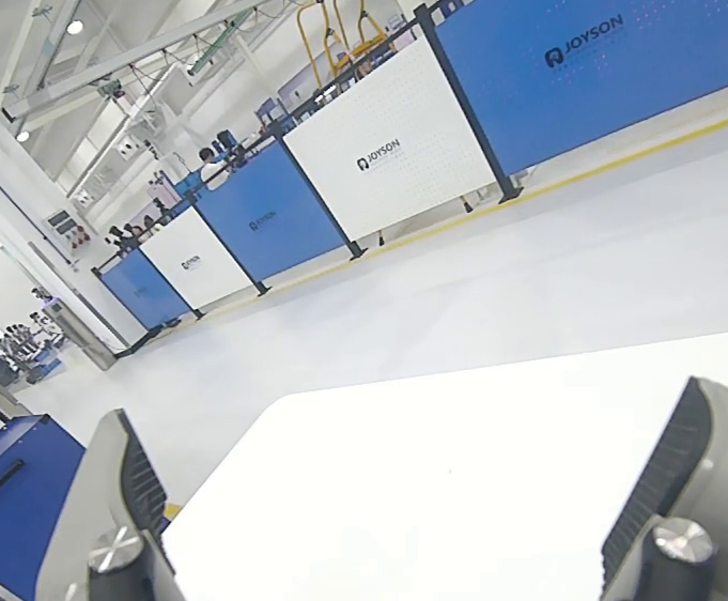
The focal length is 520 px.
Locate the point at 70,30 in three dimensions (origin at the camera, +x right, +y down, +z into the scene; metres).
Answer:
(-3.141, -2.910, 5.908)

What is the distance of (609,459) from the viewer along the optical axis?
0.452m

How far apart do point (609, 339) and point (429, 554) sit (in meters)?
1.469

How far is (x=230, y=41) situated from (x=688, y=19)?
451.9cm

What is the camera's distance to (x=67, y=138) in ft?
20.719

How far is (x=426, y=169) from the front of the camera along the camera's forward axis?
393.4 cm

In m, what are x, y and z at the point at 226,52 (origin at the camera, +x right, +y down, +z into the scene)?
(-1.405, -2.598, 5.836)

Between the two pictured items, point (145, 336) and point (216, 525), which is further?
point (145, 336)

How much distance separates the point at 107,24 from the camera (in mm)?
5971

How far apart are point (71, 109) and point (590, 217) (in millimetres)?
5901

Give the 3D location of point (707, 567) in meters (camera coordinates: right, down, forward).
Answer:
(0.048, 0.036, 0.063)

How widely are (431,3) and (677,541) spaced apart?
4112 mm

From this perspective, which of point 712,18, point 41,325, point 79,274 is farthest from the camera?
point 41,325

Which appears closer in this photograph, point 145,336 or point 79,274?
point 79,274

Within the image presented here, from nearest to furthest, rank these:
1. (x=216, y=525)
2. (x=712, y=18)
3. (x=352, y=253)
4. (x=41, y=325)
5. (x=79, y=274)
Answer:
(x=216, y=525) → (x=712, y=18) → (x=352, y=253) → (x=79, y=274) → (x=41, y=325)

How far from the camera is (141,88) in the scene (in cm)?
617.5

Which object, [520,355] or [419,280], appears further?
[419,280]

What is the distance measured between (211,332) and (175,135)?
96.44 inches

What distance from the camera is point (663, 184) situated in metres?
2.493

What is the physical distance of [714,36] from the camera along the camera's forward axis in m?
2.545

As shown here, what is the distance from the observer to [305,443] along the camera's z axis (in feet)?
2.600

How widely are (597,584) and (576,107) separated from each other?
322.8 cm

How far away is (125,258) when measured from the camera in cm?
584.0
